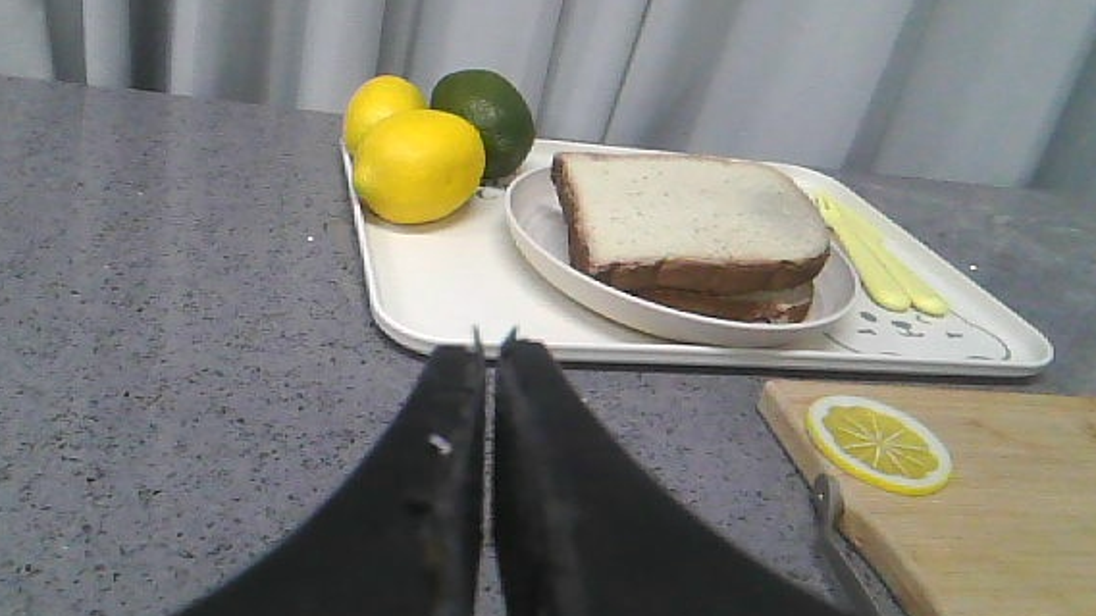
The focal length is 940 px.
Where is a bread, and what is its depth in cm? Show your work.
Pixel: (659, 222)
Edge pixels: (565, 218), (826, 251)
Size in pixels = √((826 - 565)² + (251 - 218)²) = 263 px
Actual size ≈ 13.3 cm
Distance = focal length × actual size / size in pixels = 940 × 13.3 / 263 = 47.5 cm
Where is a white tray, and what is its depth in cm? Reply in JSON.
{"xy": [449, 280], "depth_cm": 48.6}
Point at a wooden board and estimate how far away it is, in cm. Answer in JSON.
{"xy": [989, 559], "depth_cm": 34.2}
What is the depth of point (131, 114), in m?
0.62
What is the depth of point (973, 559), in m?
0.34
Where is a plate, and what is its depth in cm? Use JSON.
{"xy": [705, 332], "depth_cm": 44.0}
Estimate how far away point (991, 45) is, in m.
0.81
